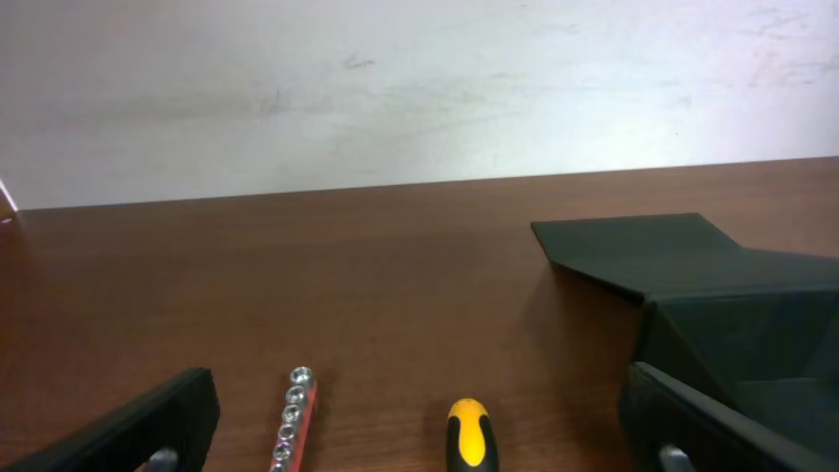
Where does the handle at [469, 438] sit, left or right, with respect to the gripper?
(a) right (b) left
a
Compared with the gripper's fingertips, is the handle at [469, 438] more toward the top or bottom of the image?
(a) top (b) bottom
b
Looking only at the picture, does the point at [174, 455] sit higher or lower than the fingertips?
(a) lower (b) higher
a
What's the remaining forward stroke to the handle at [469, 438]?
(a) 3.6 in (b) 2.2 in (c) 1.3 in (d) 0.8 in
a
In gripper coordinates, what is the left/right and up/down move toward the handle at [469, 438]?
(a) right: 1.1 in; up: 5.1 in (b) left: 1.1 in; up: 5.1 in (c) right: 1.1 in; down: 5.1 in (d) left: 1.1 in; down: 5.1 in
c
